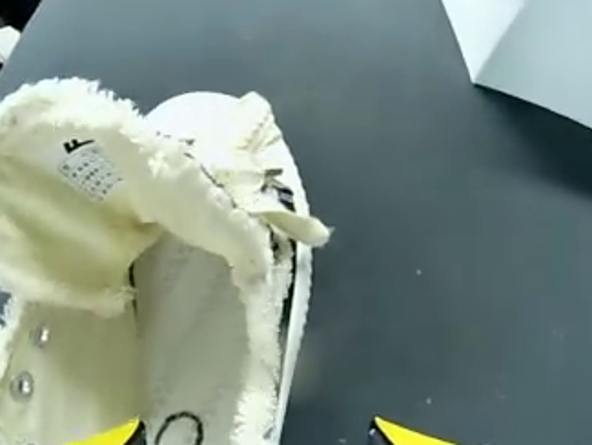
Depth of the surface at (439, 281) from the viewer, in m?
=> Estimated at 0.209 m.
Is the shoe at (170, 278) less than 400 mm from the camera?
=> yes
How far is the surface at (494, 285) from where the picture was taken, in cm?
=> Roughly 21.2 cm.
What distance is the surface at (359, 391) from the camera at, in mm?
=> Approximately 182 mm.
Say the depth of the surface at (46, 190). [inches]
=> The camera is 3.7 in from the surface at (46, 190).
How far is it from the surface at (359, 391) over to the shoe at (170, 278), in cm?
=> About 11.3 cm.
